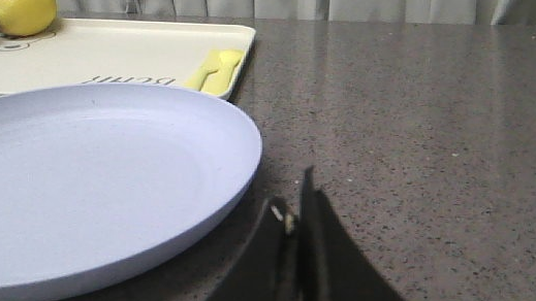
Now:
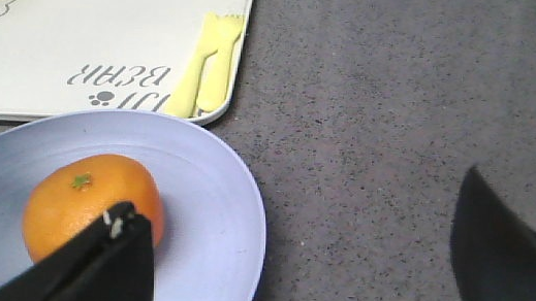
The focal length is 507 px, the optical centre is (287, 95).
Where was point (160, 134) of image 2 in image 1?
[164, 103]
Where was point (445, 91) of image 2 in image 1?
[430, 98]
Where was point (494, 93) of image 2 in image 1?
[476, 99]
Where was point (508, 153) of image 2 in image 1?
[492, 133]
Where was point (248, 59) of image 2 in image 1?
[247, 77]
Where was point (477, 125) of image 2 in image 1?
[461, 117]
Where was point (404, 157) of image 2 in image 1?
[393, 134]
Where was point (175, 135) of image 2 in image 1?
[177, 103]
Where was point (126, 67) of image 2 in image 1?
[134, 78]
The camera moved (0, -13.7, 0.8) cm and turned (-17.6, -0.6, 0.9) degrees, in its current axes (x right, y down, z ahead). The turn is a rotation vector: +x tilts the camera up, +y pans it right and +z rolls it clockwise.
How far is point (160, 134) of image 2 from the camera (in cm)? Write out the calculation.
Match in image 1: (164, 103)
Lens distortion: small
Corrected for the turn = (164, 103) rotated by (17.6, 0.6, -0.9) degrees = (163, -55)
Shift in y = -55 - 134 = -189 px
Pixels from centre = -55 - 95 = -150 px
Depth = (focal length × move down - pixels from centre × move ahead) / shift = (507 × (-13.7) - (-150) × 0.8) / (-189) = (-6945.9 - (-120)) / (-189) = -6825.9 / (-189) = 36.1 cm
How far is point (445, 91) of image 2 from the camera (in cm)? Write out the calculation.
Match in image 1: (430, 98)
Lens distortion: small
Corrected for the turn = (430, 98) rotated by (17.6, 0.6, -0.9) degrees = (442, -65)
Shift in y = -65 - 91 = -156 px
Pixels from centre = -65 - 95 = -160 px
Depth = (focal length × move down - pixels from centre × move ahead) / shift = (507 × (-13.7) - (-160) × 0.8) / (-156) = (-6945.9 - (-128)) / (-156) = -6817.9 / (-156) = 43.7 cm
